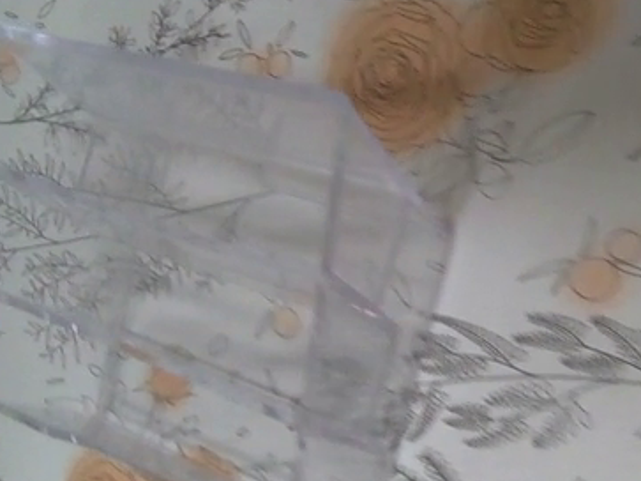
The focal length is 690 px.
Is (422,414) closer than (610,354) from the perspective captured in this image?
No

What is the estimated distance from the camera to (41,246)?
26.0 centimetres

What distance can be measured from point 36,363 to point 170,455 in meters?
0.067

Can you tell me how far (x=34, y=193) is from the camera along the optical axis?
0.863 feet

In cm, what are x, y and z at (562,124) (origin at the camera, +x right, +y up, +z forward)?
(6.0, 2.9, 16.7)

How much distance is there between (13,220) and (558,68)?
0.658 ft

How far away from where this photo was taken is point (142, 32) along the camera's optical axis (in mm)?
239

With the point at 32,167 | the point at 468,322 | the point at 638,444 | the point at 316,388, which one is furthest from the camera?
the point at 32,167

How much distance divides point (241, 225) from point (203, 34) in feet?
0.202

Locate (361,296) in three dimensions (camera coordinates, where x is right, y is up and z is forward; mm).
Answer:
(12, -16, 195)

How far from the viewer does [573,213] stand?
6.51 inches

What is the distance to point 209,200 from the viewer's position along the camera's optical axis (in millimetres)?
223

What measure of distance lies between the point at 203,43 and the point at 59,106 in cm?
6.5

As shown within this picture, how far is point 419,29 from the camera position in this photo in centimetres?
18.8

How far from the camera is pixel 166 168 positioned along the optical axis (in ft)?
0.761

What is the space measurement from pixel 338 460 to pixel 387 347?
0.121 feet

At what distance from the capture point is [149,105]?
0.775ft

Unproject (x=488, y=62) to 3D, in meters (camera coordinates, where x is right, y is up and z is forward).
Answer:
(0.044, 0.046, 0.178)

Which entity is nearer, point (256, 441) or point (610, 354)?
point (610, 354)

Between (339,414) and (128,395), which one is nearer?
(339,414)

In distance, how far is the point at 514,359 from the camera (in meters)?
0.172

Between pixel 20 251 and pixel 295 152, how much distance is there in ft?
0.395

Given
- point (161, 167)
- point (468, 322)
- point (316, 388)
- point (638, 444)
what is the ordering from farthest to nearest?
point (161, 167)
point (316, 388)
point (468, 322)
point (638, 444)
